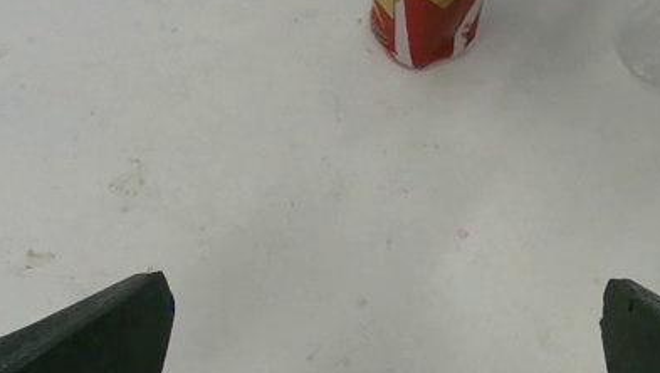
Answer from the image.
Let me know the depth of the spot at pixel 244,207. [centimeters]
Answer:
approx. 45.3 cm
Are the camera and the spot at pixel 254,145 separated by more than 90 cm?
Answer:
no
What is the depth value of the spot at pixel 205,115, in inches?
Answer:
approx. 19.2 in
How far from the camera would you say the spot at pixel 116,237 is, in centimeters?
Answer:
approx. 44.0 cm
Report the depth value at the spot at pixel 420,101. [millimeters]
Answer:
approx. 502 mm
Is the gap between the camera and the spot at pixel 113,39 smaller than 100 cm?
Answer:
yes
